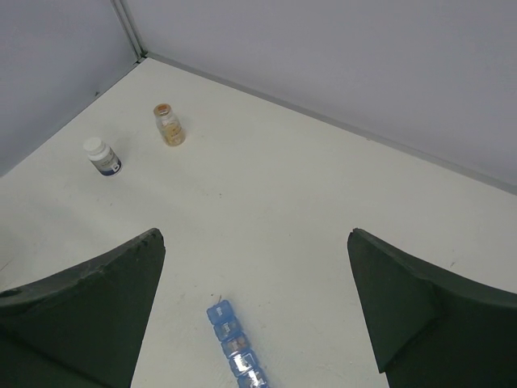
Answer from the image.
Prompt: Do you think the blue organiser strip or the bottle at pixel x=102, y=158 is closer to the camera? Answer in a sentence.
Response: The blue organiser strip sits closer.

